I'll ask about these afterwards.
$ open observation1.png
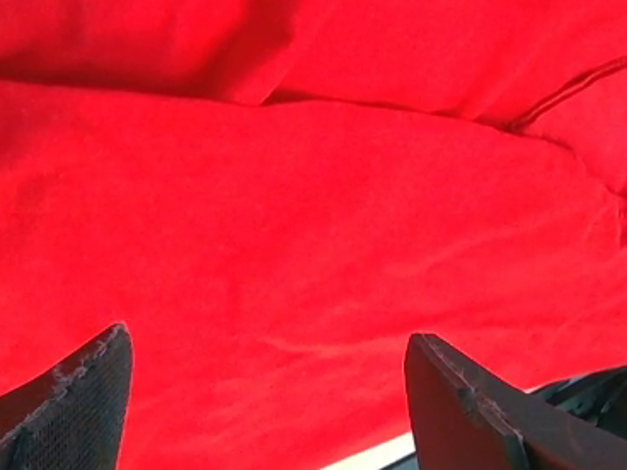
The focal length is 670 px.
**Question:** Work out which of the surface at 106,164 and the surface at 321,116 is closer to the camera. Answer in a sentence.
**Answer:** Of the two, the surface at 106,164 and the surface at 321,116, the one nearest the camera is the surface at 106,164.

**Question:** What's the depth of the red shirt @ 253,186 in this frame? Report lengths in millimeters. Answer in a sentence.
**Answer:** The camera is separated from the red shirt @ 253,186 by 244 mm.

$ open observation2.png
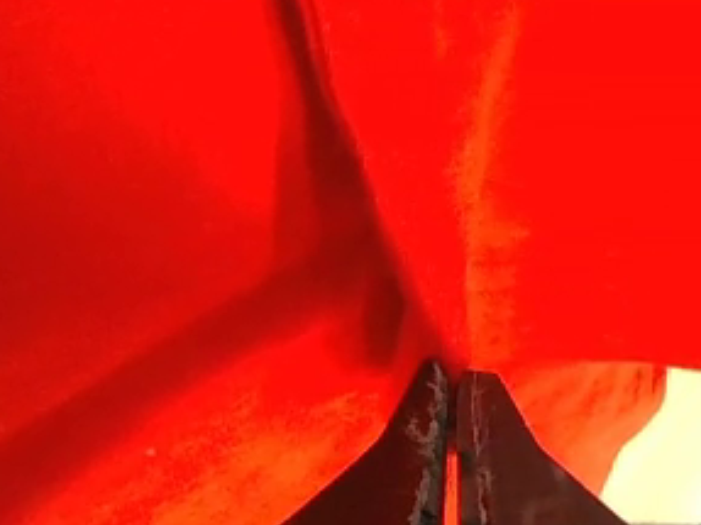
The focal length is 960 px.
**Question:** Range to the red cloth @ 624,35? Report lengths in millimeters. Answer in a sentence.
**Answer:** The camera is separated from the red cloth @ 624,35 by 171 mm.

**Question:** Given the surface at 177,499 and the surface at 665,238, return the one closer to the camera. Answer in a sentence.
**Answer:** When the surface at 177,499 and the surface at 665,238 are compared by distance to the camera, the closer is the surface at 177,499.

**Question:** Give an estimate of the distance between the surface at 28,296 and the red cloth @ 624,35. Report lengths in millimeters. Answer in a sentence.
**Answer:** The distance of the surface at 28,296 from the red cloth @ 624,35 is about 113 mm.

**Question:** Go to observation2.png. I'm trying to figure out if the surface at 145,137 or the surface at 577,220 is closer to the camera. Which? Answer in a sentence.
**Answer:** When the surface at 145,137 and the surface at 577,220 are compared by distance to the camera, the closer is the surface at 145,137.

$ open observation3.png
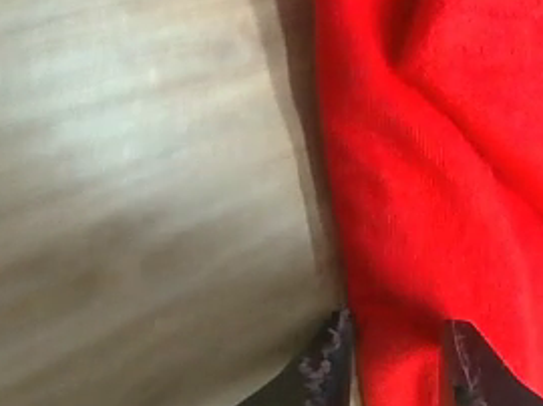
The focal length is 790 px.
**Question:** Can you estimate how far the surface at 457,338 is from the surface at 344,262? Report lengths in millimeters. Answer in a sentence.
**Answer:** Taking depth into account, the surface at 344,262 and the surface at 457,338 are 31 mm apart.

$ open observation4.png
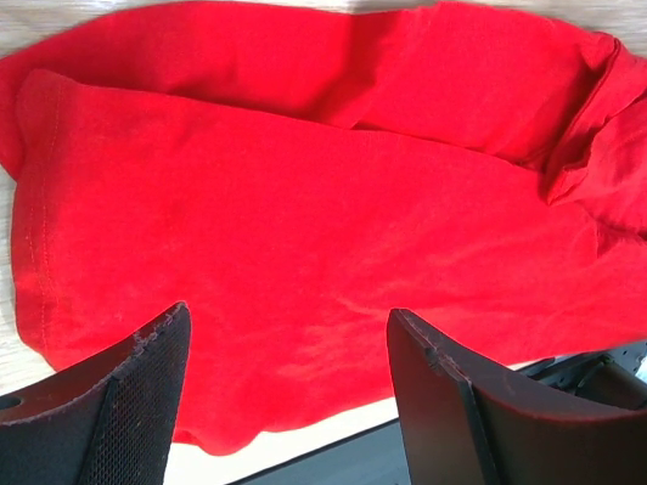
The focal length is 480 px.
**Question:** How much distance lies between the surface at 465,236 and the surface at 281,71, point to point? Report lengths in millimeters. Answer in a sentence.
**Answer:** Taking depth into account, the surface at 465,236 and the surface at 281,71 are 171 mm apart.

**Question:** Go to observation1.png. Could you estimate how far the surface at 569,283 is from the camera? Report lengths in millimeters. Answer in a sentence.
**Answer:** The camera depth at the surface at 569,283 is 393 mm.

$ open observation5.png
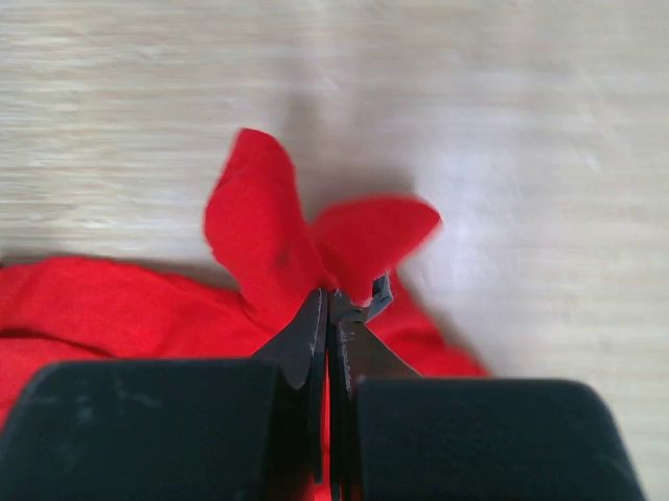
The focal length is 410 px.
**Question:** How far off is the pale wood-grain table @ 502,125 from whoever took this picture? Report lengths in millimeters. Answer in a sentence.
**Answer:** The pale wood-grain table @ 502,125 is at a depth of 233 mm.

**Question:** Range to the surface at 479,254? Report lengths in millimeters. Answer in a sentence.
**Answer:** From the viewpoint of this photo, the surface at 479,254 is 260 mm away.

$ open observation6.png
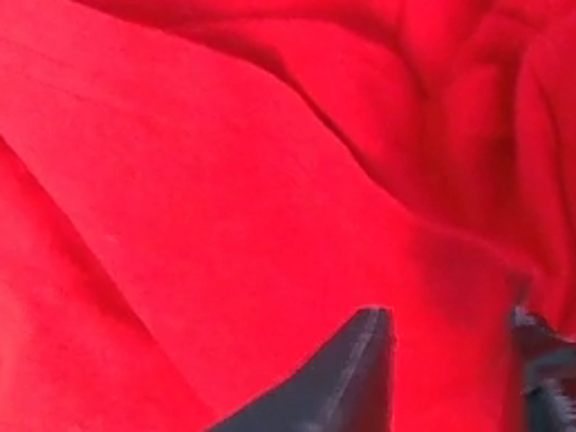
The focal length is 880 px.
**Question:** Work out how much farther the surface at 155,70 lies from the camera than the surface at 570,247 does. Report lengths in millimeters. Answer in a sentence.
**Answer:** Relative to the surface at 570,247, the surface at 155,70 is further back by 40 mm.

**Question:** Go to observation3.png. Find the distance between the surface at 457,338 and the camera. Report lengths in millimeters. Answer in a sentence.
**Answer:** In camera coordinates, the surface at 457,338 has a depth of 121 mm.

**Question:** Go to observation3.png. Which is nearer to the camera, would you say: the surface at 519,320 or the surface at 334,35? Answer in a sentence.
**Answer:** In the comparison between the surface at 519,320 and the surface at 334,35, the closer to the camera is the surface at 334,35.

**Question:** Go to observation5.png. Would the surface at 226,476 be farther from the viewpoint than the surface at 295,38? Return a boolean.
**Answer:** False

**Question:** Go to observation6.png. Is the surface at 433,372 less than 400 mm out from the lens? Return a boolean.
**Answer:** True

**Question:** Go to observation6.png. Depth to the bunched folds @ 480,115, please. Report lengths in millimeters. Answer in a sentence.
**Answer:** The distance between the lens and the bunched folds @ 480,115 is 168 mm.

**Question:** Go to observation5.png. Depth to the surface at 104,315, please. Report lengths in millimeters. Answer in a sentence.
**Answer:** Along the camera's viewing axis, the surface at 104,315 is 286 mm out.

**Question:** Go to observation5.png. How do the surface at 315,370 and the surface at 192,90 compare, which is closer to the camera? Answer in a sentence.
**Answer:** Looking at the surface at 315,370 and the surface at 192,90, the camera sits closer to the surface at 315,370.

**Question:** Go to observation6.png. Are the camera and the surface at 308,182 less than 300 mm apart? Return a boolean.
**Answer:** True

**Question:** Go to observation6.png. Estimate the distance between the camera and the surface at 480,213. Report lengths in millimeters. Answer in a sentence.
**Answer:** Seen from the camera, the surface at 480,213 lies at a depth of 168 mm.

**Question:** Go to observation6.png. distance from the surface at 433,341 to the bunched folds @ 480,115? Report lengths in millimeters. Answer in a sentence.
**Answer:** Taking depth into account, the surface at 433,341 and the bunched folds @ 480,115 are 46 mm apart.

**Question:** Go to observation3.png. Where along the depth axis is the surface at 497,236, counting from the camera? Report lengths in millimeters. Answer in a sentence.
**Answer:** The depth of the surface at 497,236 is 151 mm.

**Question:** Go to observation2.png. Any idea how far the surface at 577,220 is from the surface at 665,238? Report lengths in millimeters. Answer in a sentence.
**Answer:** A straight line from the surface at 577,220 to the surface at 665,238 would be 20 mm long.

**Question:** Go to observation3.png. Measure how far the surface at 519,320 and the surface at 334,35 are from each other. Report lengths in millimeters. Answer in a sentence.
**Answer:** The distance from the surface at 519,320 to the surface at 334,35 is 76 mm.

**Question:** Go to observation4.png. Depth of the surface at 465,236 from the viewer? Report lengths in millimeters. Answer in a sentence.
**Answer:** The camera is separated from the surface at 465,236 by 324 mm.

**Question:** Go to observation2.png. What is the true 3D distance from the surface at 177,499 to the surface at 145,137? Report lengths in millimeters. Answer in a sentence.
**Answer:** Measured point to point, the surface at 177,499 and the surface at 145,137 are 60 mm apart.

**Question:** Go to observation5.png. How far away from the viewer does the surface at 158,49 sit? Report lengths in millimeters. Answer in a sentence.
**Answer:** The distance between the lens and the surface at 158,49 is 229 mm.

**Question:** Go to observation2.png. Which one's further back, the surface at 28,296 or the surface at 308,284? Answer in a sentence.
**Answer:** Looking at the surface at 28,296 and the surface at 308,284, the one further back is the surface at 308,284.

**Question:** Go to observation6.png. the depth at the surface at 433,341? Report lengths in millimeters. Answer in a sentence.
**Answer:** Looking through the camera, the surface at 433,341 is about 176 mm away.

